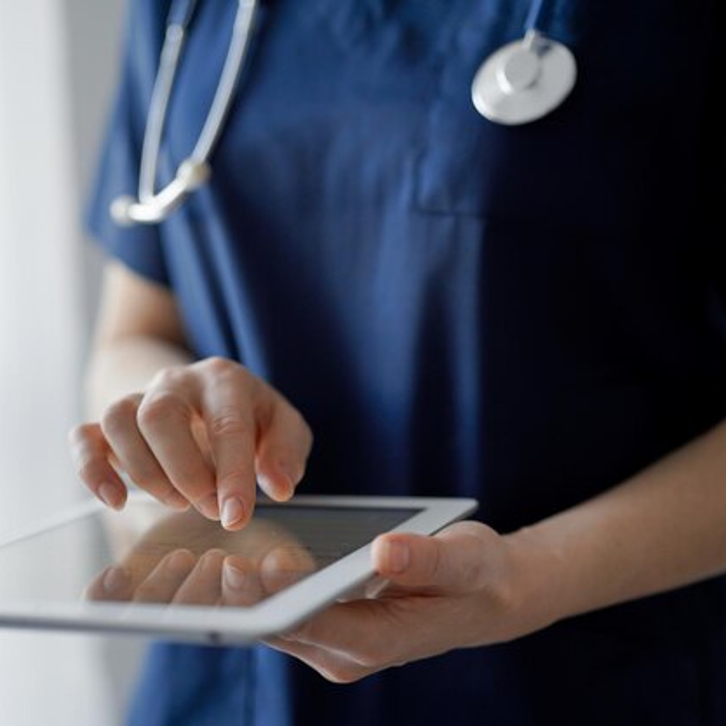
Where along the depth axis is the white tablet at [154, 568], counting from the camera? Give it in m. 0.792 metres, roughly.
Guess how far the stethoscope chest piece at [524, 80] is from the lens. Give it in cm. About 92.9 centimetres from the camera.
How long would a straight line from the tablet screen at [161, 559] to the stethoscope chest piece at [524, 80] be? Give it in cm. 28.6 centimetres
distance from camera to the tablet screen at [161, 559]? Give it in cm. Around 81.1 centimetres.
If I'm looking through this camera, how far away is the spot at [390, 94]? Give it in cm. 97.8 centimetres or so.
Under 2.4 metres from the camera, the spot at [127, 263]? yes
